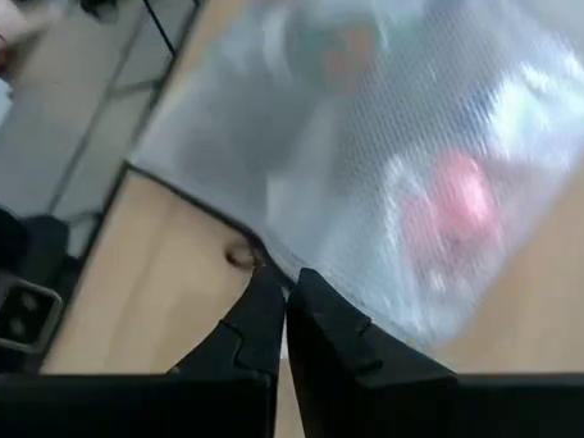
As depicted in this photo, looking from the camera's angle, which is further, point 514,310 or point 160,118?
point 160,118

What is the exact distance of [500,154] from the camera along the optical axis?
0.200 meters

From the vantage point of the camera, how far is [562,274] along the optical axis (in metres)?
0.177

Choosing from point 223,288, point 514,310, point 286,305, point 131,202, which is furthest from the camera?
point 131,202

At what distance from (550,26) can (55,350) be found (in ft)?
1.193

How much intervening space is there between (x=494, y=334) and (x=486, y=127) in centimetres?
9.3

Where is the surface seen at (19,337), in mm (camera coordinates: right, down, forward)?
(-194, 85, 275)

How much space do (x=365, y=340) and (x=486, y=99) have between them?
0.567ft

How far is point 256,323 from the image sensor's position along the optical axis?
0.072 metres

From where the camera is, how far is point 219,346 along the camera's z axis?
0.210 feet

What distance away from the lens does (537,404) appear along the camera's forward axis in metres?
0.037

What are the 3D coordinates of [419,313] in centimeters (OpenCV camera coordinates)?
(5.6, 4.2, 19.2)

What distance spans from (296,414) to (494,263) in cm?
11.3

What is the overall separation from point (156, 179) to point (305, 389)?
10.97 inches

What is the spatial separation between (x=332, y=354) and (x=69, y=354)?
288 mm

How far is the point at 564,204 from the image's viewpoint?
18.9 centimetres

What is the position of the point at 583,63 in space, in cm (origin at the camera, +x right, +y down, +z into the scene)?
(13.4, -7.2, 20.6)

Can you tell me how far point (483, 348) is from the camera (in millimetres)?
177

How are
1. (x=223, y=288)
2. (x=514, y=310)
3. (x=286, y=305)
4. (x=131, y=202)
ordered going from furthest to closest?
(x=131, y=202)
(x=223, y=288)
(x=514, y=310)
(x=286, y=305)

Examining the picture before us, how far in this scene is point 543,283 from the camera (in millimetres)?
179

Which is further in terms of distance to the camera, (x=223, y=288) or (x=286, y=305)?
(x=223, y=288)

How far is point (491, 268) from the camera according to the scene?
0.190 m
